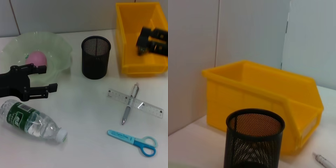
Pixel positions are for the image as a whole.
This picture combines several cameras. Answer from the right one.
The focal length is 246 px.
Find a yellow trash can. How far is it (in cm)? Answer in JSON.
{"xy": [262, 95], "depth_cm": 43.0}
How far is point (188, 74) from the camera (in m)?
0.477
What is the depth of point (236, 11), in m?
0.573
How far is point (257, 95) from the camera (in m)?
0.436
